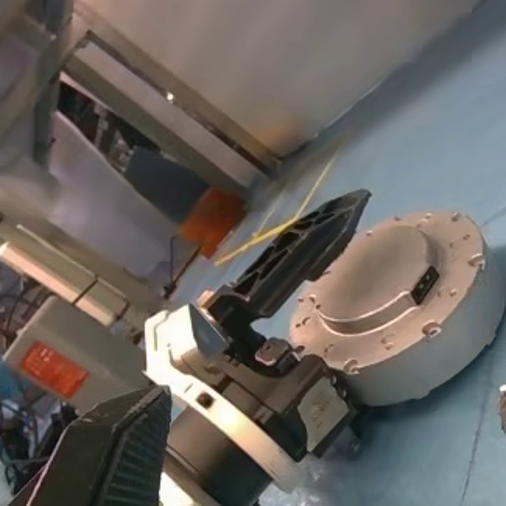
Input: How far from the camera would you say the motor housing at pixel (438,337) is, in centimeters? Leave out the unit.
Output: 23
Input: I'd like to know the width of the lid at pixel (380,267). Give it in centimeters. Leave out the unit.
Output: 8
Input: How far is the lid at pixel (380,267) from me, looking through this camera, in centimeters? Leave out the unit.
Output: 27
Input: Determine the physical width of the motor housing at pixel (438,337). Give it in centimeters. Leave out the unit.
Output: 8
